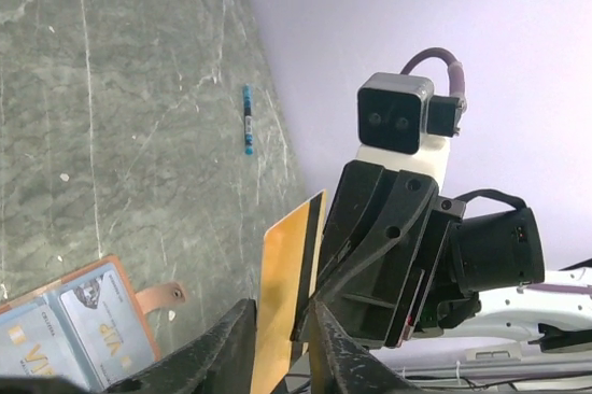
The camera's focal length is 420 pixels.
Which side of the frame should the arm head for if it wants to touch the card holder near (x=79, y=328): right or left?
=> left
If air were blown at the card holder near (x=79, y=328) from the photo's middle outward, which way would the card holder near (x=79, y=328) be pushed, right or left?
=> left
